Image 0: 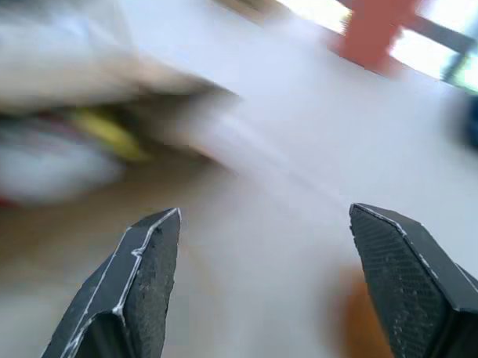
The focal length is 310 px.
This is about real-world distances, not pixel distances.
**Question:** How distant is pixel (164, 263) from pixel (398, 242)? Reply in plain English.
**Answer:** The vector from pixel (398, 242) to pixel (164, 263) has a length of 5.9 centimetres.

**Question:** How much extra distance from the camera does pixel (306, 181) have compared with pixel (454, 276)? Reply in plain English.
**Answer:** The camera's distance to pixel (306, 181) is greater than its distance to pixel (454, 276) by 23.0 centimetres.

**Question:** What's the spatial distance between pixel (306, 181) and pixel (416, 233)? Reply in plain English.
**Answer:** The distance from pixel (306, 181) to pixel (416, 233) is 22.0 centimetres.

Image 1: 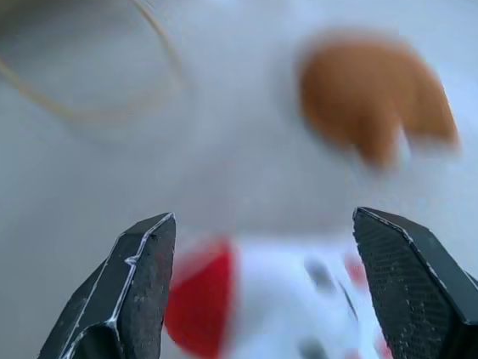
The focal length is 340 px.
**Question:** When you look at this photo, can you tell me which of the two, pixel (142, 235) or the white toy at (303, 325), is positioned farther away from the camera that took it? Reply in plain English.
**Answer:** Between pixel (142, 235) and the white toy at (303, 325), the one lying at greater depth is the white toy at (303, 325).

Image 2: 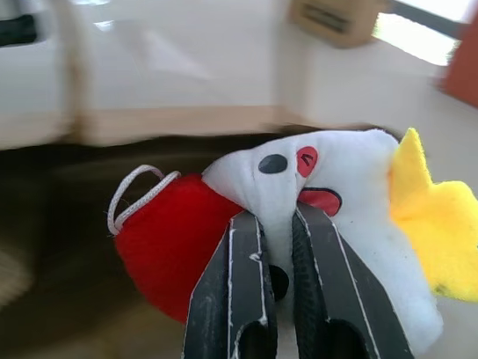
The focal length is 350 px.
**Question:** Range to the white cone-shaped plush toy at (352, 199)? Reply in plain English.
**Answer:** Seen from the camera, the white cone-shaped plush toy at (352, 199) lies at a depth of 10.6 centimetres.

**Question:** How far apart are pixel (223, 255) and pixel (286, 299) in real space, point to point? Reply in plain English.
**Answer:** The estimated distance from pixel (286, 299) to pixel (223, 255) is 2.1 centimetres.

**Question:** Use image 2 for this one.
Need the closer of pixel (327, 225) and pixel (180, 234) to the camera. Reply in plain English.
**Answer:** Of pixel (327, 225) and pixel (180, 234), nearest the camera position is pixel (327, 225).

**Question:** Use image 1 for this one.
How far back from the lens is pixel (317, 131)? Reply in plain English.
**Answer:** Pixel (317, 131) appears at a camera distance of 21.4 centimetres.

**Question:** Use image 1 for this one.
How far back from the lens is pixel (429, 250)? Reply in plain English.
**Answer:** From the lens, pixel (429, 250) is about 7.2 centimetres away.

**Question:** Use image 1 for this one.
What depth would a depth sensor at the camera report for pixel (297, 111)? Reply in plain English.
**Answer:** The range from the camera to pixel (297, 111) is 22.2 centimetres.

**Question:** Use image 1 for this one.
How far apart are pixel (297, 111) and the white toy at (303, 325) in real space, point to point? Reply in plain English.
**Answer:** The Euclidean distance from pixel (297, 111) to the white toy at (303, 325) measures 14.1 centimetres.

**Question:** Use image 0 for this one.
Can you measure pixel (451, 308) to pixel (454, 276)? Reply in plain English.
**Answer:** From pixel (451, 308) to pixel (454, 276) it is 0.8 centimetres.

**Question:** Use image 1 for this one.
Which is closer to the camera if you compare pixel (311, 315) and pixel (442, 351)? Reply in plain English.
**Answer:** Of pixel (311, 315) and pixel (442, 351), the lower depth value goes to pixel (442, 351).

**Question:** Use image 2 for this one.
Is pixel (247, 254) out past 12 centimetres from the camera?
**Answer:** No

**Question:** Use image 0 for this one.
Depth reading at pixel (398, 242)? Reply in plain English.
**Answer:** Relative to the camera, pixel (398, 242) sits at a depth of 7.3 centimetres.

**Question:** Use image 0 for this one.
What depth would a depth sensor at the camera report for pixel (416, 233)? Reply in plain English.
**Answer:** From the lens, pixel (416, 233) is about 7.3 centimetres away.

